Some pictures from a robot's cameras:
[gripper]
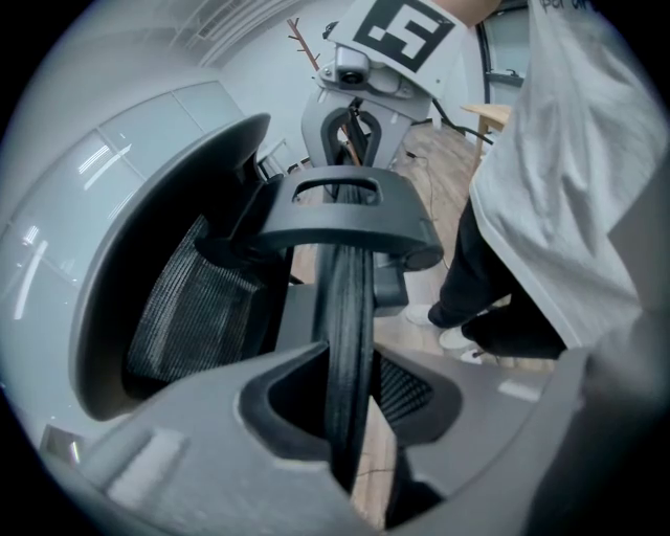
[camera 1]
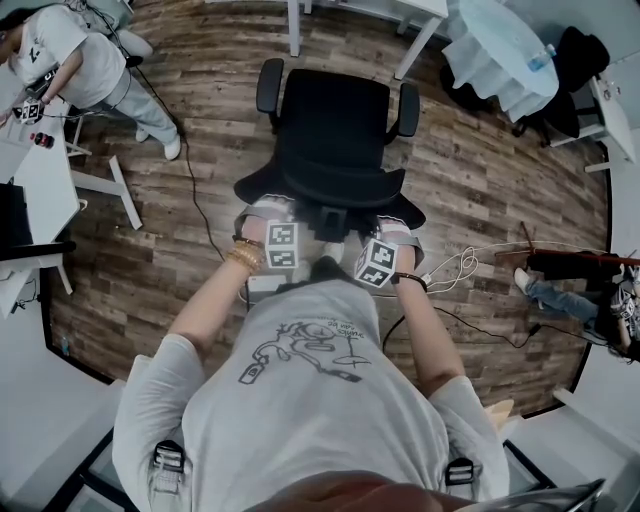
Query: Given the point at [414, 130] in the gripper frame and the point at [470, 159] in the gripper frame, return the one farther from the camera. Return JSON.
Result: {"value": "point at [414, 130] in the gripper frame"}
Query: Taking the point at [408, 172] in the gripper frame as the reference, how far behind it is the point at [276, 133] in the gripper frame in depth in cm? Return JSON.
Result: {"value_cm": 88}
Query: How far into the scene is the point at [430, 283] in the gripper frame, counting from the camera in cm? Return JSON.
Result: {"value_cm": 94}
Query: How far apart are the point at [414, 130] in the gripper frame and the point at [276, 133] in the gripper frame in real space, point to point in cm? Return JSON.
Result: {"value_cm": 266}
